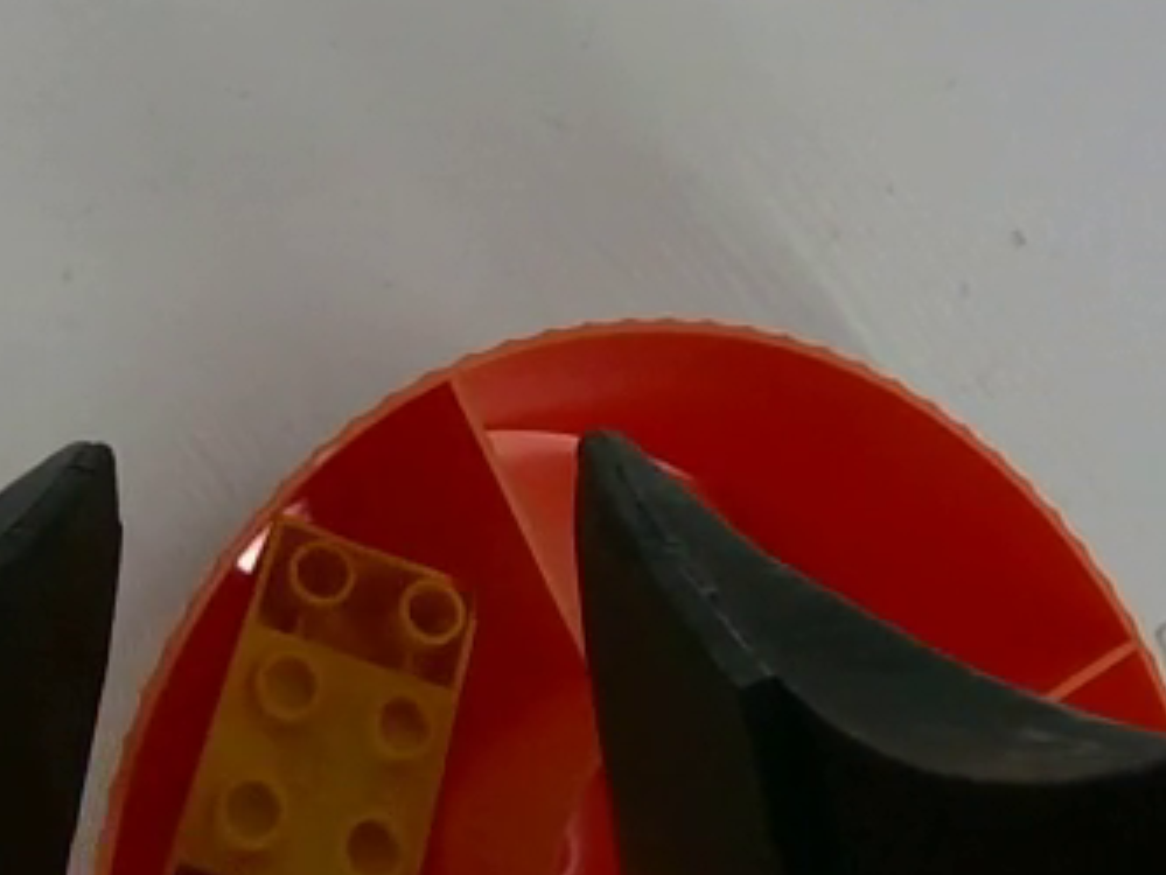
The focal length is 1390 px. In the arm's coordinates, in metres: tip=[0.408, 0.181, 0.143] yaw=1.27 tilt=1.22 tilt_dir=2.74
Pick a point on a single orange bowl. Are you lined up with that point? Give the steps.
Single orange bowl: pixel (880, 495)
Where the gripper would land if lowered vertically: (287, 528)
Offset right in the image ~ 0.086 m
Offset up in the image ~ 0.006 m
Image right, in the arm's axes = (cos(yaw), sin(yaw)) = (cos(1.27), sin(1.27)) = (0.296, 0.955)
Image up, in the arm's axes = (-sin(yaw), cos(yaw)) = (-0.955, 0.296)
Move = offset right * image right + offset up * image up = 0.086 * (0.296, 0.955) + 0.006 * (-0.955, 0.296) = (0.020, 0.084) m
Goal = tip + move = (0.408, 0.181) + (0.020, 0.084) = (0.428, 0.265) m
Distance to move = sqrt(0.020**2 + 0.084**2) = 0.086 m
Lined up (within 0.02 m)? 0.086 >= 0.02, so no
